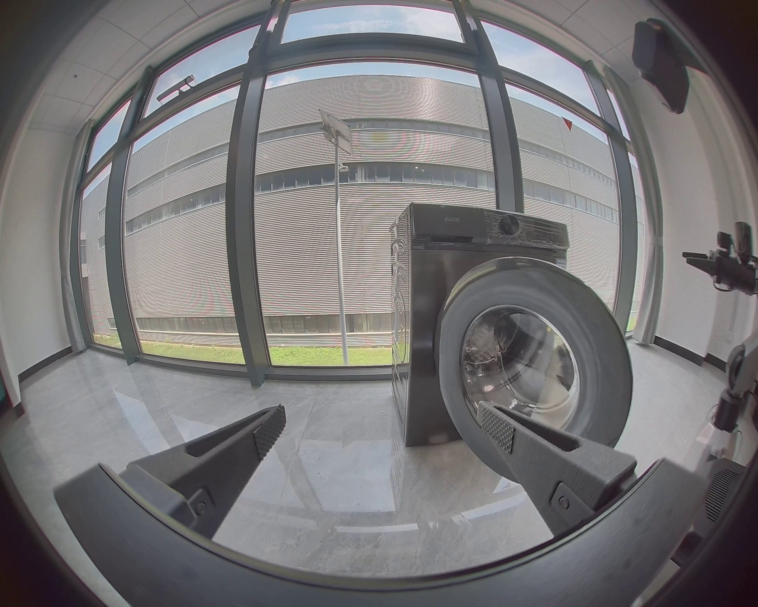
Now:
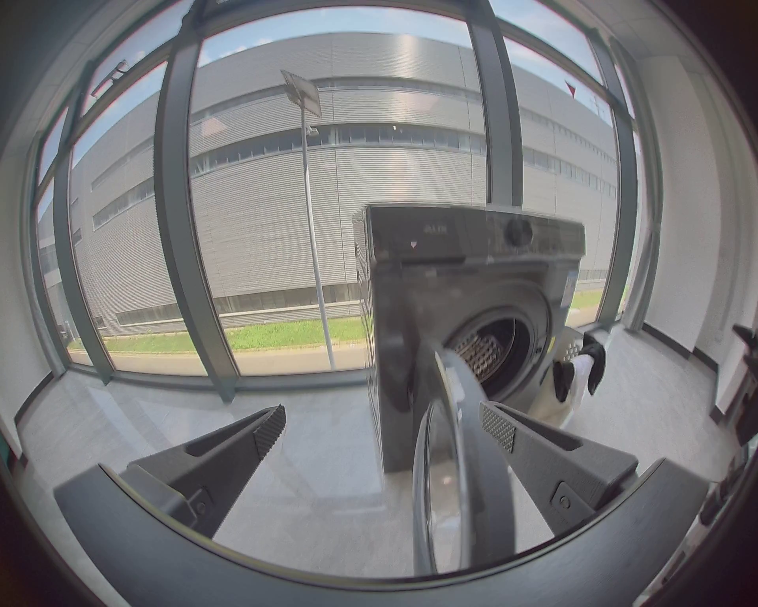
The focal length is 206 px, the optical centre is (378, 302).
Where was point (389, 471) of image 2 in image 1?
[411, 445]
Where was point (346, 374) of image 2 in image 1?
[372, 369]
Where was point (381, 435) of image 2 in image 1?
[409, 394]
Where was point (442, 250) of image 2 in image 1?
[457, 233]
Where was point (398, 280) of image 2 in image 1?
[428, 250]
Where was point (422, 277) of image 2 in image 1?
[444, 250]
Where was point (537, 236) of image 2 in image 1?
[524, 230]
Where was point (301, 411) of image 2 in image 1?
[325, 400]
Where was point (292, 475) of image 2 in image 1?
[315, 449]
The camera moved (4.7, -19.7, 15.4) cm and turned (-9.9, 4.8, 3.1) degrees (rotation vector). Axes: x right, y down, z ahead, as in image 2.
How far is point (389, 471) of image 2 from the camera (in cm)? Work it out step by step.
Match in image 1: (411, 445)
Lens distortion: too large to triangulate
Depth ≈ 62.4 cm
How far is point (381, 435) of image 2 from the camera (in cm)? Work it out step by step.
Match in image 1: (409, 394)
Lens distortion: too large to triangulate
Depth ≈ 51.8 cm
